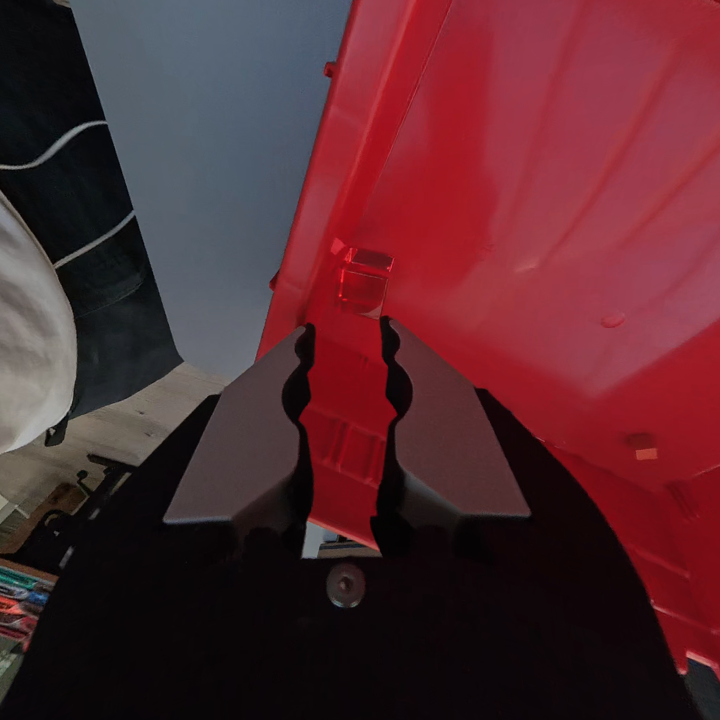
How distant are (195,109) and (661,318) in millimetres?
236

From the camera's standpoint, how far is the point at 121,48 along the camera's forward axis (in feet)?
0.442

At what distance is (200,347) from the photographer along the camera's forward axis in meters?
0.244

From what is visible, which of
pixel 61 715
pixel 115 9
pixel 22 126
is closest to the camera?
pixel 61 715

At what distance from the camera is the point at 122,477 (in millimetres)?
2450

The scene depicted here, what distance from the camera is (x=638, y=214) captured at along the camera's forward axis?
0.136 meters

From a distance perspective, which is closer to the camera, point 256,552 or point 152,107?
point 256,552

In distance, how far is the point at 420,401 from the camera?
92 mm

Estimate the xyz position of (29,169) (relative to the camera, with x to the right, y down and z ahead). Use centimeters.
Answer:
(-22.1, -12.7, 21.4)

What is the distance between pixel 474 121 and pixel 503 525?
0.457 feet

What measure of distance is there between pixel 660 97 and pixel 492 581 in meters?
0.159

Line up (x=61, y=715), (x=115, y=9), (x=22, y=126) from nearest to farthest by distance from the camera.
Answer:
1. (x=61, y=715)
2. (x=115, y=9)
3. (x=22, y=126)

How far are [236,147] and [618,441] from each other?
0.905ft

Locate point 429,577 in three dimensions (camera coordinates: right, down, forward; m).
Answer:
(0.011, 0.033, 0.052)

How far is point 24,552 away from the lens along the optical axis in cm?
216.0

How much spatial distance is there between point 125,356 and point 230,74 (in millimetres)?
324

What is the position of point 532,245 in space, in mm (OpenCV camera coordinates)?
(78, -52, 152)

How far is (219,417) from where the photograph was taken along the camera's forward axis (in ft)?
0.280

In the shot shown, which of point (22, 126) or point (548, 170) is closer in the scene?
point (548, 170)

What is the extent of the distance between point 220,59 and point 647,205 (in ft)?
0.594

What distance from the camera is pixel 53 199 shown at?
0.757 ft

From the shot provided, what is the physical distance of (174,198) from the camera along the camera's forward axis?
173 millimetres
